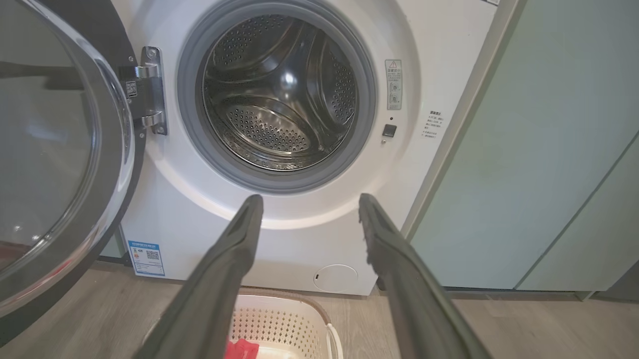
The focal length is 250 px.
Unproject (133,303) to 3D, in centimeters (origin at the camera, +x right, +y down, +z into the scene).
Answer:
(-43.4, 30.5, 55.8)

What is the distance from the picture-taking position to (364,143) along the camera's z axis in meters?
0.46

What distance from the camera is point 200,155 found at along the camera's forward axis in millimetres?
454

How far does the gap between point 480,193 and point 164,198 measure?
648 millimetres

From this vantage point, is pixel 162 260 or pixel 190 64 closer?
pixel 190 64

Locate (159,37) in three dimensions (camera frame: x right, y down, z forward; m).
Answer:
(-0.237, -0.203, 0.356)

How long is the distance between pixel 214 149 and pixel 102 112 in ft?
0.63

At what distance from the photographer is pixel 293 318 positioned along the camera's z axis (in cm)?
50.2

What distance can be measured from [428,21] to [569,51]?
0.867 ft

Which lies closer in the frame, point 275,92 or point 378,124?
point 378,124

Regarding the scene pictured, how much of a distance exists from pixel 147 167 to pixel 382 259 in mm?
495

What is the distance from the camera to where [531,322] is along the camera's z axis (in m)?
0.72

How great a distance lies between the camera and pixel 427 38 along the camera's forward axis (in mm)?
358

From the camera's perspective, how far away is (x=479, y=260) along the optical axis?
63.0 cm

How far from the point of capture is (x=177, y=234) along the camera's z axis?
1.722 ft

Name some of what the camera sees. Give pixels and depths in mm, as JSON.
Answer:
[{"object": "open door", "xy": [49, 149], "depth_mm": 270}]

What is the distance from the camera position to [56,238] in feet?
0.81

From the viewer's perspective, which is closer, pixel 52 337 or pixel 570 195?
pixel 52 337
